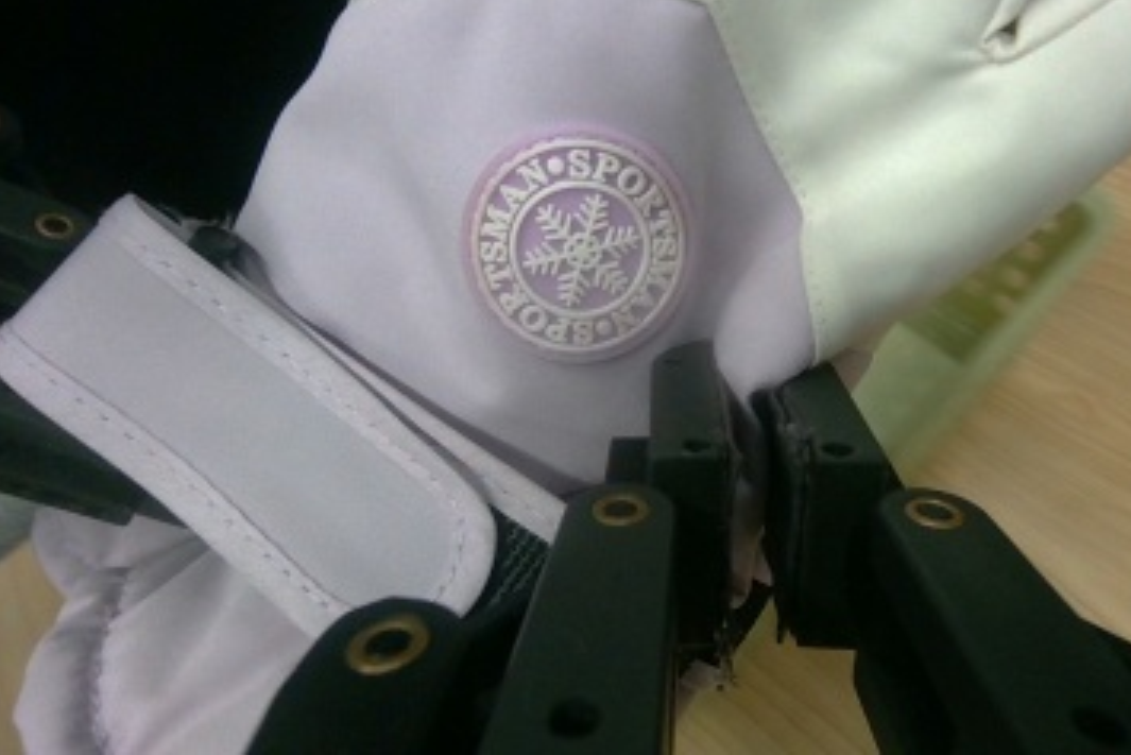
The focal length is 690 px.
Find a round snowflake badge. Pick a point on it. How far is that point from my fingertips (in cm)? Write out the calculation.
Where the fingertips would meet: at (722, 425), depth ≈ 11.2 cm
Round snowflake badge: at (581, 240), depth ≈ 9.2 cm
Ahead = object depth − fingertip depth = 9.2 − 11.2 = -2.0 cm
Right of the fingertips ≈ -2.0 cm
Down from the fingertips ≈ -2.6 cm
Distance = √(ahead² + right² + down²) = √((-2.0)² + (-2.0)² + (-2.6)²) = 3.8 cm
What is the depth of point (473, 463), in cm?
8.8
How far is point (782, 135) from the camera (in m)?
0.092
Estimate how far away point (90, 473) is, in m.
0.088
